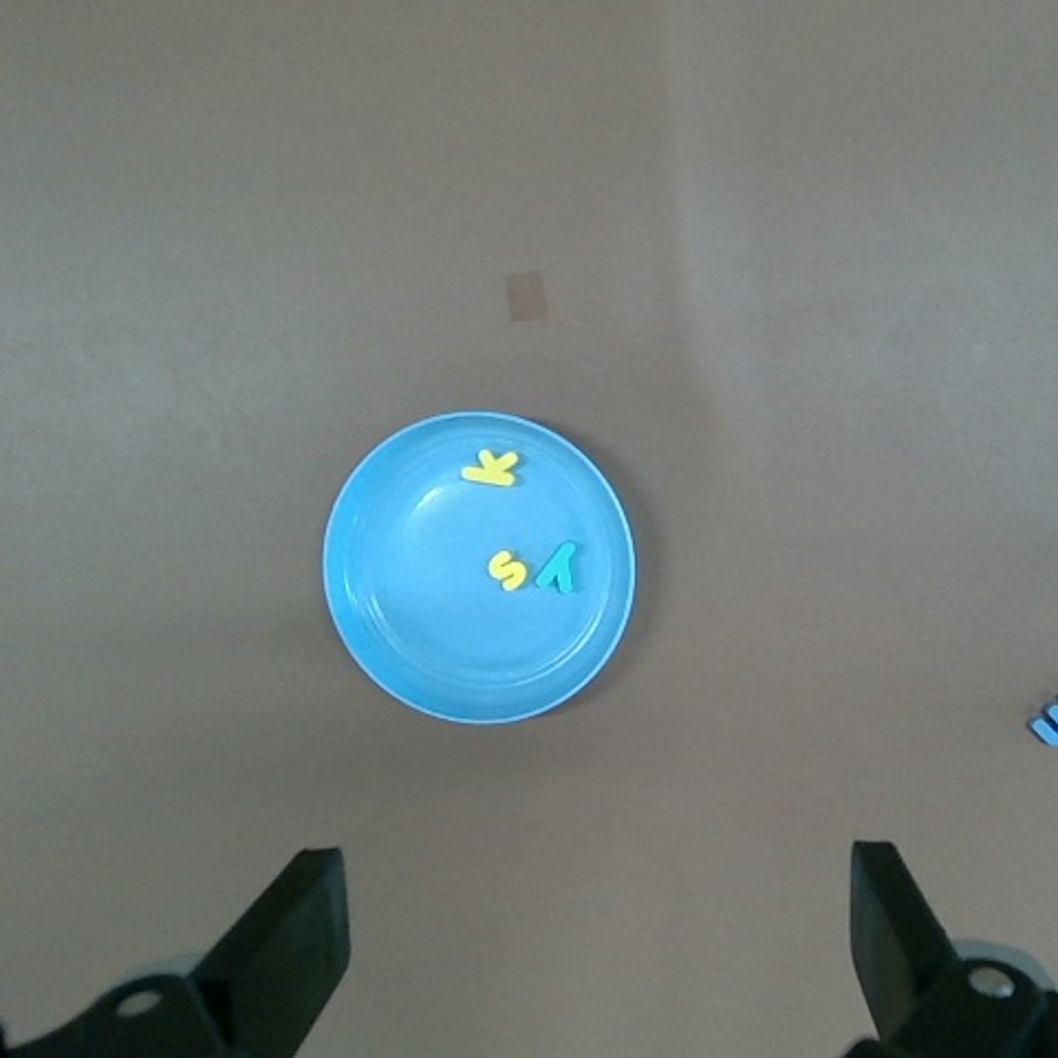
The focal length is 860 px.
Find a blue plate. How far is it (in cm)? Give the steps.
Pixel: (417, 571)
Endpoints: (325, 567), (633, 567)
Size in the image = 633 - 325 = 308 px
Physical size ≈ 19.6 cm
Depth = focal length * physical size / size in the image = 860 * 19.6 / 308 = 54.7 cm
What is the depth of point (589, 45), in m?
0.52
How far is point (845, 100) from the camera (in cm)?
52.3
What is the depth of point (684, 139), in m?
0.53
